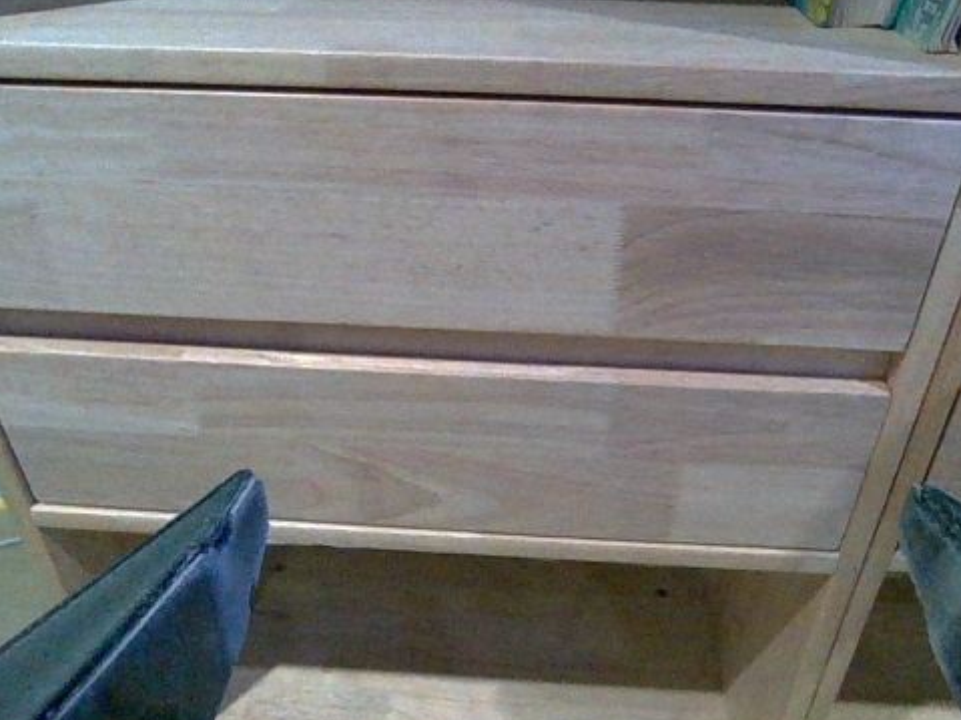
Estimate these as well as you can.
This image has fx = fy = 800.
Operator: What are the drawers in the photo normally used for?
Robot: Storing items
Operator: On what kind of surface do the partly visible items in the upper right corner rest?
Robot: They rest on the flat, light wooden top of the furniture.
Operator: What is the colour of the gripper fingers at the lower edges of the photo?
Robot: Dark, blackish blue-green
Operator: what's the side-to-side gap from the fingers to the drawer fronts @ (434,209)
Tell me briefly.
Robot: About 1.9 inches to the left.
Operator: Would the hand remain short of the drawer fronts @ (434,209) following a 30 inches forward move along its axis?
Robot: No.
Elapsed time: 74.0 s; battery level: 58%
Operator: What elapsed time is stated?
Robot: 74.0 s
